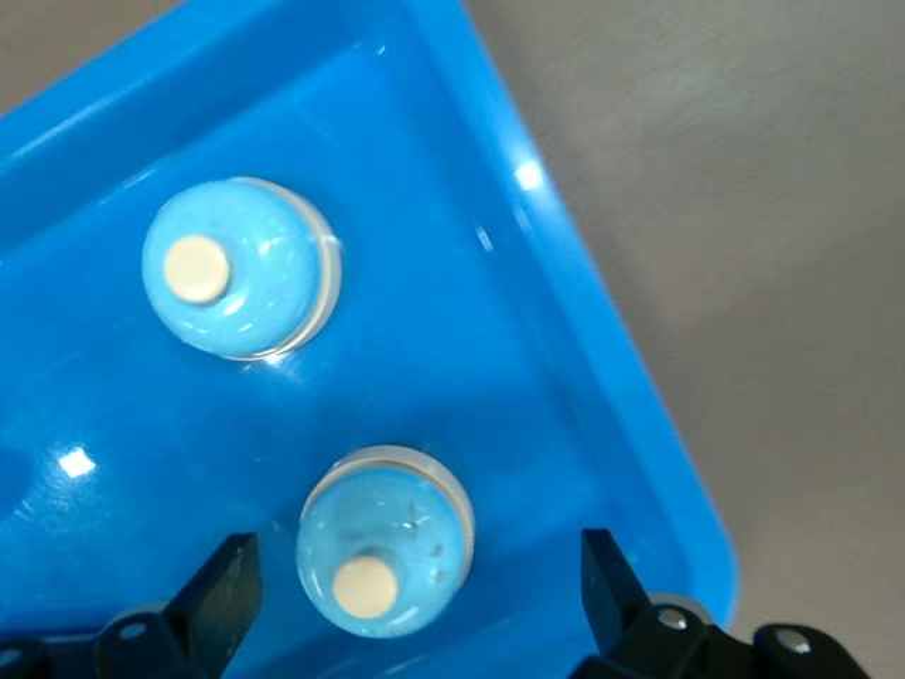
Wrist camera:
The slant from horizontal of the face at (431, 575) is 30 deg.
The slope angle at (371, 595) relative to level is 5 deg.
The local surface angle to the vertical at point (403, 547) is 63 deg.
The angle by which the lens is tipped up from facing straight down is 7 deg.
